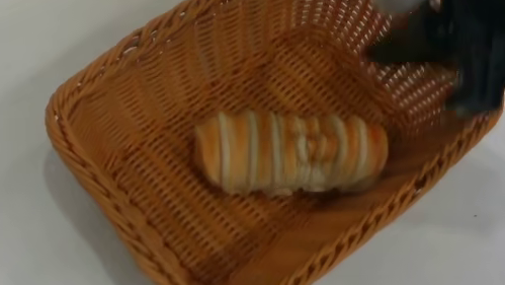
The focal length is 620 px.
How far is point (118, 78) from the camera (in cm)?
42.6
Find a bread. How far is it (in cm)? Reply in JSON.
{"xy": [248, 152], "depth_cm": 44.6}
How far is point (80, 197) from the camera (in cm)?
47.8
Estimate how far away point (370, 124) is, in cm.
47.9
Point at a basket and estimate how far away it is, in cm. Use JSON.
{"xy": [274, 46], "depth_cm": 52.1}
